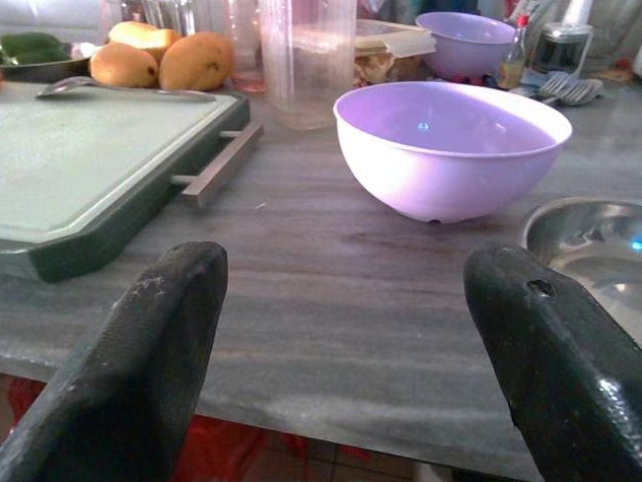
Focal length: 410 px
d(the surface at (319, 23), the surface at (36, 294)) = 29.1cm
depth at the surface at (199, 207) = 25.9cm
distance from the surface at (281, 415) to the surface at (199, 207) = 15.0cm
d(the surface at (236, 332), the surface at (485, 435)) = 10.9cm
